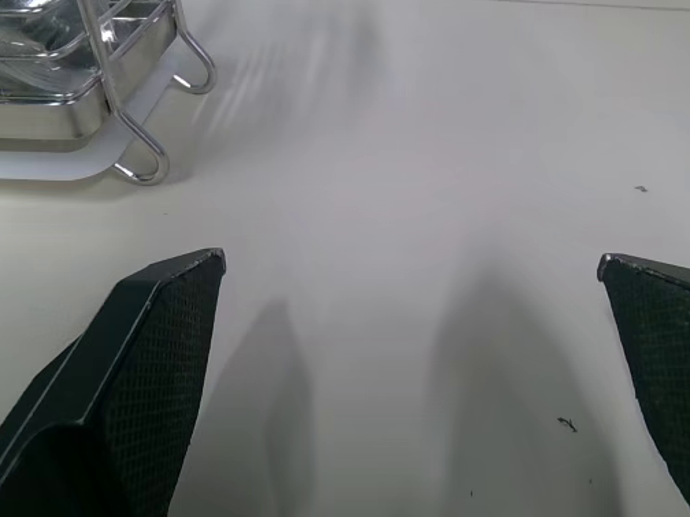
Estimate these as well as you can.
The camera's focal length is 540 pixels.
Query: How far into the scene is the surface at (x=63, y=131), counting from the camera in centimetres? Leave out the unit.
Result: 14.5
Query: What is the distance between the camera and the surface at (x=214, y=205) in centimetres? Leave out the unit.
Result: 14.4
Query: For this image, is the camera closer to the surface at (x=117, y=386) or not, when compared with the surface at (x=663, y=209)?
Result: yes
